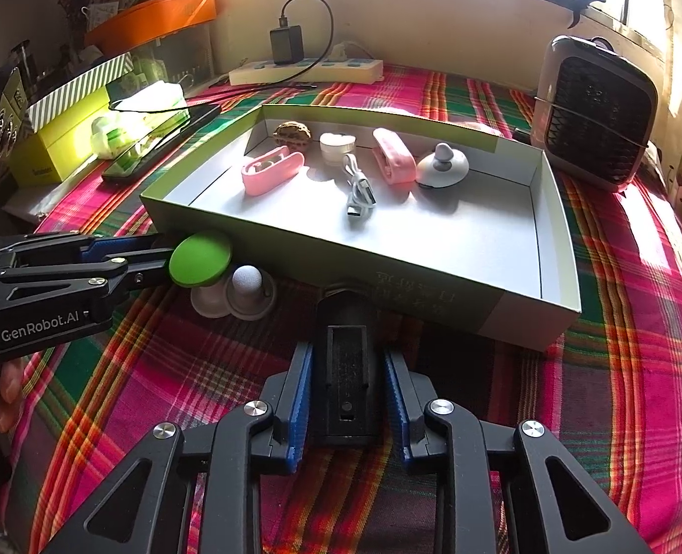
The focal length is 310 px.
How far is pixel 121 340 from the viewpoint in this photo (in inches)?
5.42

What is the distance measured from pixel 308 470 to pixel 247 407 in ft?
0.147

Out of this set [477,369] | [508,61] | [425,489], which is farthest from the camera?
[508,61]

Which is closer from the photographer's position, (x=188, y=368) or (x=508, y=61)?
(x=188, y=368)

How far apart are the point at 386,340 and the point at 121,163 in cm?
35.6

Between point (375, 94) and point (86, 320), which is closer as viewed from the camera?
point (86, 320)

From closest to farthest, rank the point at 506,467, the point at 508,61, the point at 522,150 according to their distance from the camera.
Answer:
the point at 506,467
the point at 522,150
the point at 508,61

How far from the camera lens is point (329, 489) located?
0.095 meters

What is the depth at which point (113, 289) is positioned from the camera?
95mm

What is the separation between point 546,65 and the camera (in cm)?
17.1

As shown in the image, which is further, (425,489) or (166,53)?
(166,53)

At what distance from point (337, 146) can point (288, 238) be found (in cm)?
11.2

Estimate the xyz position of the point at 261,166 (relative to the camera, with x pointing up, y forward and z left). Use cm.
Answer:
(8.0, 20.6, 5.7)

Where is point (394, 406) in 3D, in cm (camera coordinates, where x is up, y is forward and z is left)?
(-3.9, 8.5, -1.6)

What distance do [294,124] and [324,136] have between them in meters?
0.026

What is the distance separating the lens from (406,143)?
21.8cm

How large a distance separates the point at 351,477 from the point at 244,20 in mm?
706

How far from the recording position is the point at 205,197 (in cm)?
20.6

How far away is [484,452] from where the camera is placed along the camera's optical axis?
5.9cm

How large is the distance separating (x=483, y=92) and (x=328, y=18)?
306mm

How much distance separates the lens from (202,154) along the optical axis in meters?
0.197

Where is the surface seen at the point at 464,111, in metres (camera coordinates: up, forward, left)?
(0.199, 0.307, -0.148)

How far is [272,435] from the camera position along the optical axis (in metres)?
0.073
